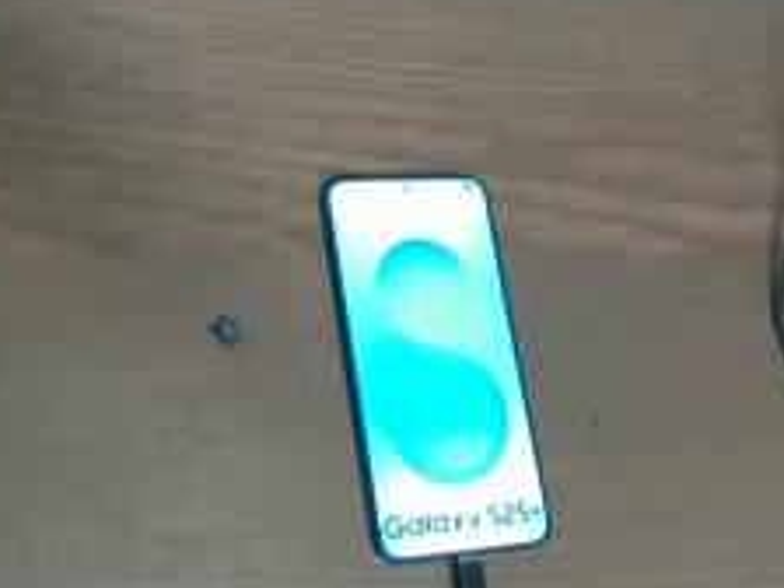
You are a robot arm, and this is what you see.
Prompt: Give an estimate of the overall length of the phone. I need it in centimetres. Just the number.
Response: 15.7

